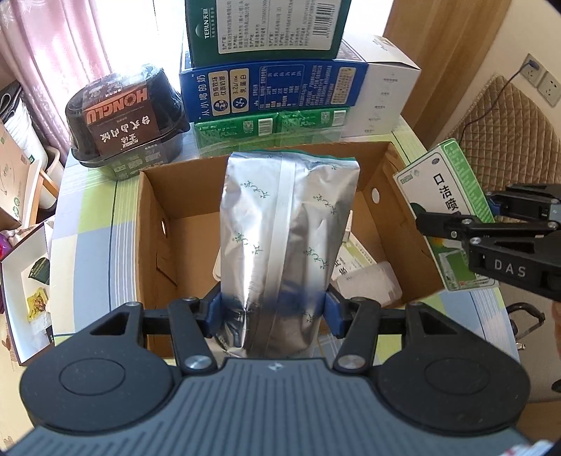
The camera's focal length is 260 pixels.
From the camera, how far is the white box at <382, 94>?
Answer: 0.37 m.
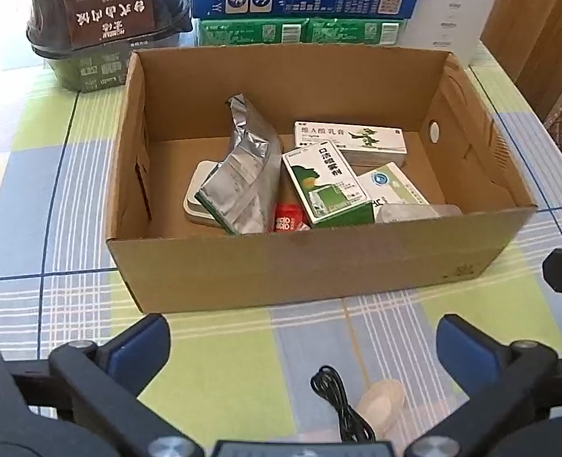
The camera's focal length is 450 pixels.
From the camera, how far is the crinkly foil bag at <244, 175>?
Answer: 0.34 m.
